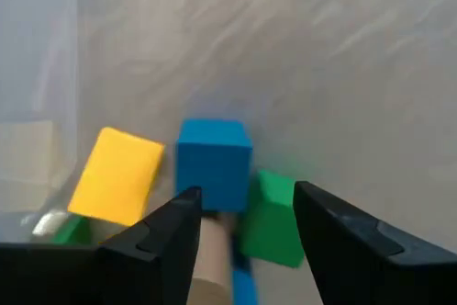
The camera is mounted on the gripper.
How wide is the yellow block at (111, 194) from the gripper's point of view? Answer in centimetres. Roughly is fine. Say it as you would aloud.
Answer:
three centimetres
